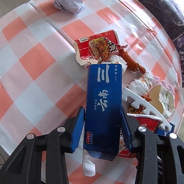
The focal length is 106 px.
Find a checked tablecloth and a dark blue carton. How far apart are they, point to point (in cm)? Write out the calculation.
Checked tablecloth: pixel (31, 59), depth ≈ 16.2 cm
Dark blue carton: pixel (104, 100), depth ≈ 11.0 cm
Offset across the image ≈ 14.6 cm
Depth offset = 16.2 - 11.0 = 5.2 cm
Straight-line distance = sqrt(offset across the image^2 + depth offset^2) = sqrt(14.6^2 + 5.2^2) = 15.5 cm
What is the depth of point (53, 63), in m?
0.178
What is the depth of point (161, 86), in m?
0.217
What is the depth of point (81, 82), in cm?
19.1
